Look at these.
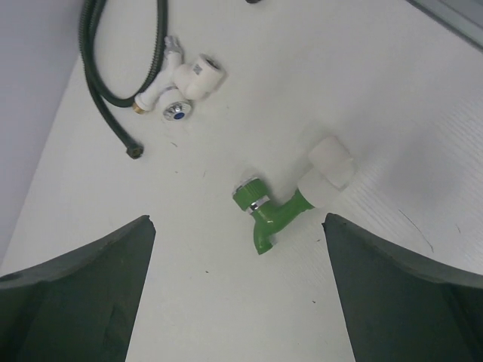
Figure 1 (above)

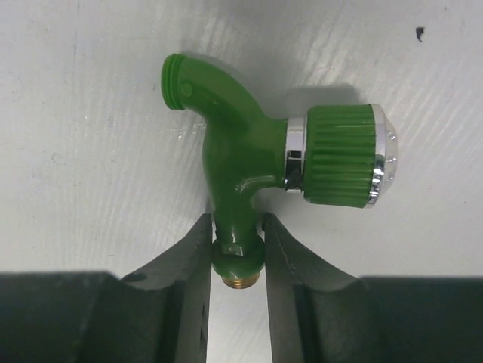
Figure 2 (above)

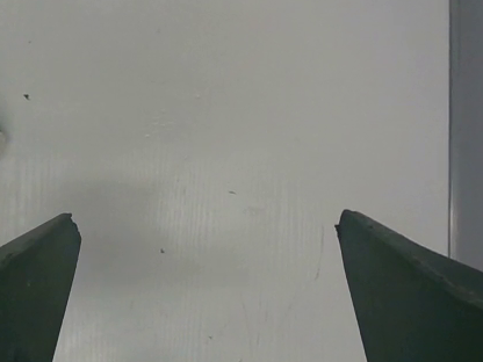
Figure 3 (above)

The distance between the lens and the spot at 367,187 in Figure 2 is 10 centimetres.
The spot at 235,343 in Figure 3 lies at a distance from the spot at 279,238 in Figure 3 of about 9 centimetres.
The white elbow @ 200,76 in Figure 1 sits 35 centimetres from the camera.
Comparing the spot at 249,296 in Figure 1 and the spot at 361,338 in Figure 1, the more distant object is the spot at 249,296 in Figure 1.
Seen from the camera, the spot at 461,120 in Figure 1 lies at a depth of 25 centimetres.
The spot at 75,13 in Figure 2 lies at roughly 11 centimetres from the camera.
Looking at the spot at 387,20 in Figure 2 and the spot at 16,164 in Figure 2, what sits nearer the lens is the spot at 387,20 in Figure 2.
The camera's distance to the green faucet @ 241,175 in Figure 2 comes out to 11 centimetres.
